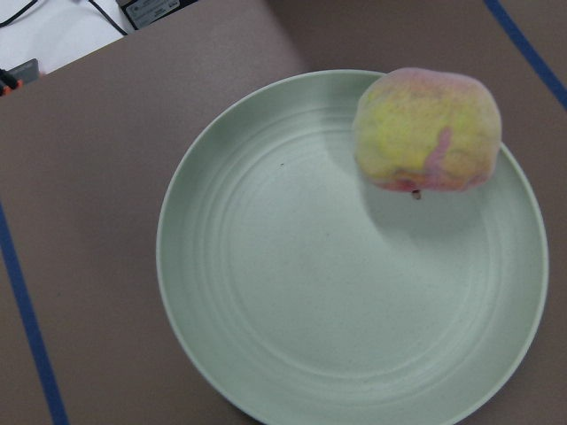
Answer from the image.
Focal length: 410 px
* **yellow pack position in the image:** Yellow pack not found
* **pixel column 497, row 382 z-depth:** 217 mm
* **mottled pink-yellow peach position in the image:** column 426, row 130
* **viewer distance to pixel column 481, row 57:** 297 mm
